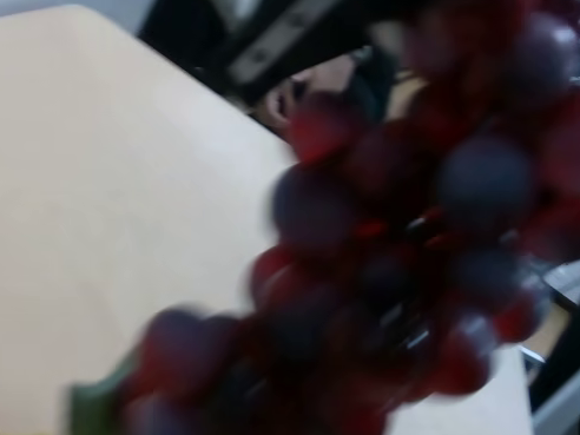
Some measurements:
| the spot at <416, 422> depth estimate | 52 centimetres |
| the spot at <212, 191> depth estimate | 63 centimetres |
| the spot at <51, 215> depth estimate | 47 centimetres |
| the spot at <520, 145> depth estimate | 15 centimetres |
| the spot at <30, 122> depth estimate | 55 centimetres |
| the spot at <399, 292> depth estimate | 16 centimetres |
